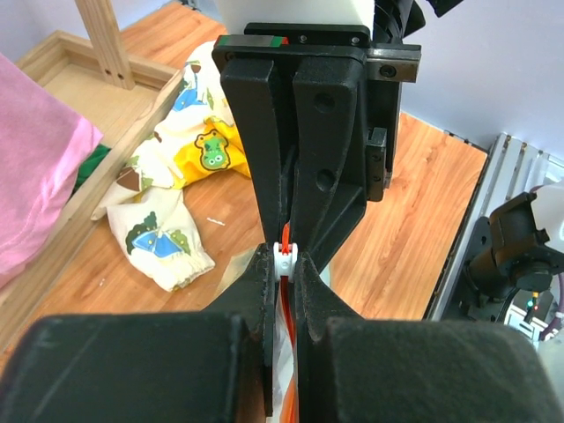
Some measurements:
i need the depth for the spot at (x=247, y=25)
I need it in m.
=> Its depth is about 0.132 meters.
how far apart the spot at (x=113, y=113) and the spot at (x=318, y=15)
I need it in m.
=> Roughly 0.521 meters in a straight line.
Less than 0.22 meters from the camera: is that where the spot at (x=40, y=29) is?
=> no
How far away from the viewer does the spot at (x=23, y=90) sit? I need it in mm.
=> I'd say 212 millimeters.
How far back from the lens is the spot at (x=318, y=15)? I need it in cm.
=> The depth is 12.0 centimeters.
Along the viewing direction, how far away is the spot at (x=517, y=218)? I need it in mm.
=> The camera is 360 millimeters from the spot at (x=517, y=218).
